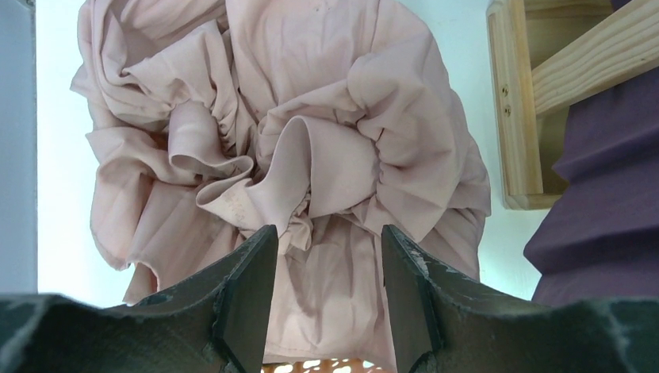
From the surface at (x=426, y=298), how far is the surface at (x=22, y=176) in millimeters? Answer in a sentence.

In the real scene, the surface at (x=426, y=298) and the surface at (x=22, y=176) are separated by 505mm, point to point.

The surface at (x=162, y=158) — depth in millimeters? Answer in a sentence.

The range from the camera to the surface at (x=162, y=158) is 230mm.

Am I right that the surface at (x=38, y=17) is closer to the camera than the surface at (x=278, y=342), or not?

no

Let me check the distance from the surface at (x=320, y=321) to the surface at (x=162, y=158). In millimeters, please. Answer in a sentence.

The distance from the surface at (x=320, y=321) to the surface at (x=162, y=158) is 151mm.

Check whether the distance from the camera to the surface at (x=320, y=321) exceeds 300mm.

no

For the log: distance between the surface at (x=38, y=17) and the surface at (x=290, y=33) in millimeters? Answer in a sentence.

From the surface at (x=38, y=17) to the surface at (x=290, y=33) it is 376mm.

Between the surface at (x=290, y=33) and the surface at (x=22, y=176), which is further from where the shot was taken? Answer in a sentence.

Of the surface at (x=22, y=176) and the surface at (x=290, y=33), the one sitting further away is the surface at (x=22, y=176).

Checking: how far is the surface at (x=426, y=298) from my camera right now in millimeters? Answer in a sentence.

The camera is separated from the surface at (x=426, y=298) by 78mm.

